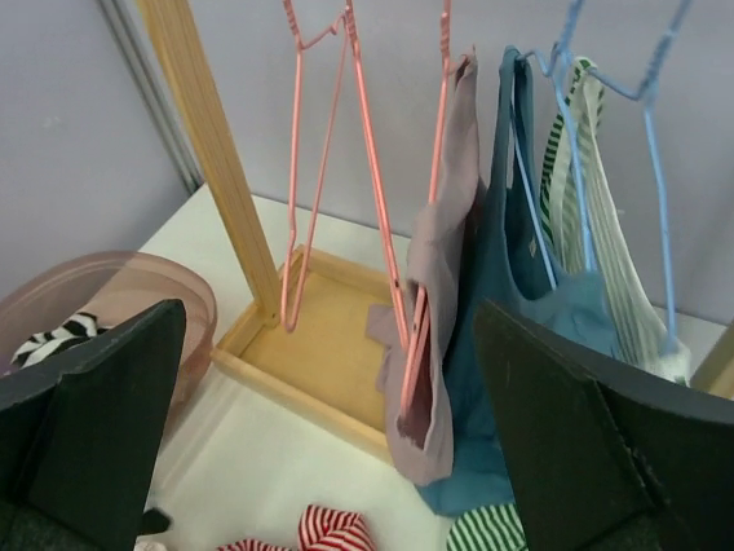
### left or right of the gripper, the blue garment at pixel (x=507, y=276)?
right

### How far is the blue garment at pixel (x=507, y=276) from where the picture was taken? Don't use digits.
forty-three centimetres

